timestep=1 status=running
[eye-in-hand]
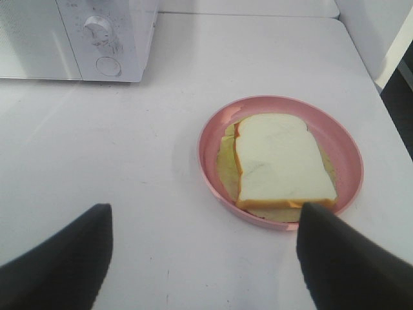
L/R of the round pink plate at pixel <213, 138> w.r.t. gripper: right
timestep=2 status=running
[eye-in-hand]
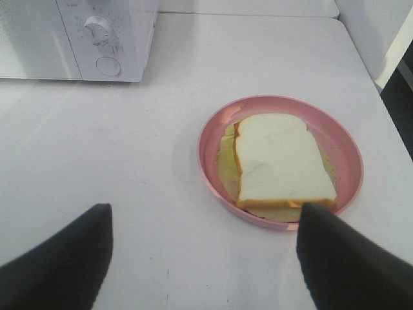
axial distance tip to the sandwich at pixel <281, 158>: 24.9 centimetres
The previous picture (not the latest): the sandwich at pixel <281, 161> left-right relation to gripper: right
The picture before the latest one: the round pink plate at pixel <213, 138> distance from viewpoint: 45.3 centimetres
